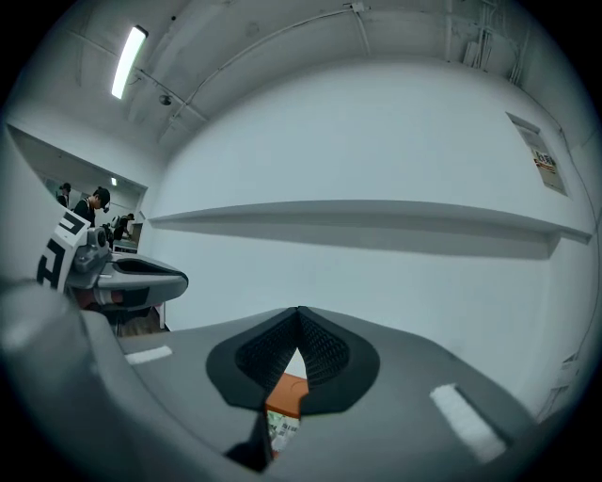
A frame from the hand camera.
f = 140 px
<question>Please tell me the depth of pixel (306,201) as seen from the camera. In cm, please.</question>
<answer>56.8 cm</answer>
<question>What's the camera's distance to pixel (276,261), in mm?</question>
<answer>759 mm</answer>
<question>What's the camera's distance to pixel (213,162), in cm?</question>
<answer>100.9 cm</answer>
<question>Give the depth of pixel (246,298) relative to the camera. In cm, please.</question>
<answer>79.8 cm</answer>
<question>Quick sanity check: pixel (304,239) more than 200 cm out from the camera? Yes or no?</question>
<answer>No</answer>
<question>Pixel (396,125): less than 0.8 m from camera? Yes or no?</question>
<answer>Yes</answer>
